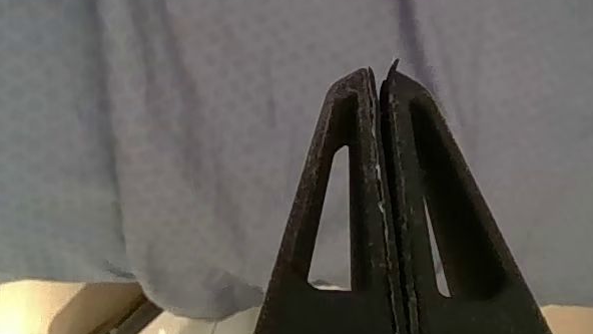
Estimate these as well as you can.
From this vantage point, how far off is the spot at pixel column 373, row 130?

It's roughly 103 mm from the lens.

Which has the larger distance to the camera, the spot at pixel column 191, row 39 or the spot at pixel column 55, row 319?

The more distant is the spot at pixel column 55, row 319.

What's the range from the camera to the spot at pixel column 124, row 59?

Its depth is about 248 mm.

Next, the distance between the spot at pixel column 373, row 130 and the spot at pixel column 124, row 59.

Around 168 mm, point to point.

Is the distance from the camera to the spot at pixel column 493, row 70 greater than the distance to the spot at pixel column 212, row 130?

Yep.

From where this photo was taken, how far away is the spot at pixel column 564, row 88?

Roughly 356 mm from the viewpoint.

